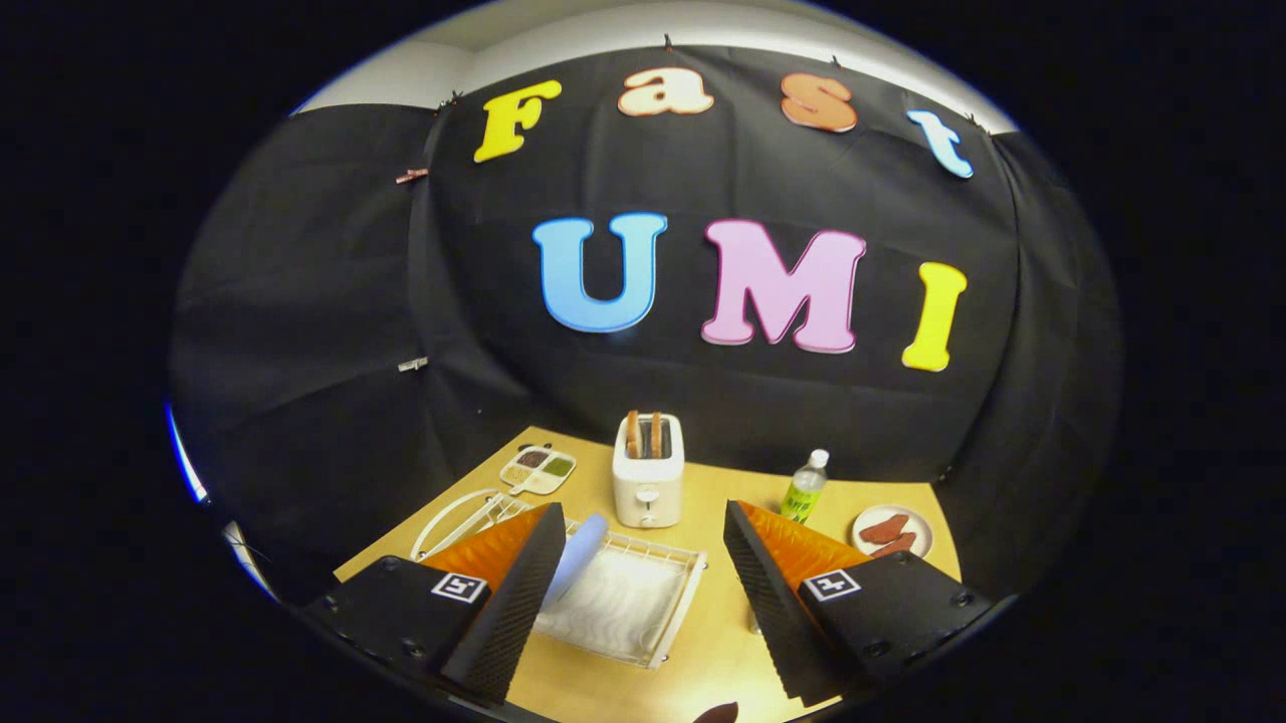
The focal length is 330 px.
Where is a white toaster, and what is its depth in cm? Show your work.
Position in the image: (649, 475)
Opposite edges: (612, 470), (682, 470)
Apparent span = 682 - 612 = 70 px
Real span: about 11.3 cm
Distance from the camera = focal length * real span / apparent span = 330 * 11.3 / 70 = 53.3 cm
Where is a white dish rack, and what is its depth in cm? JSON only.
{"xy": [618, 614], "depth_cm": 34.8}
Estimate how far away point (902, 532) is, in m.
0.435
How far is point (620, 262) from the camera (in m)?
0.710
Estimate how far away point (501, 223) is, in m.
0.743
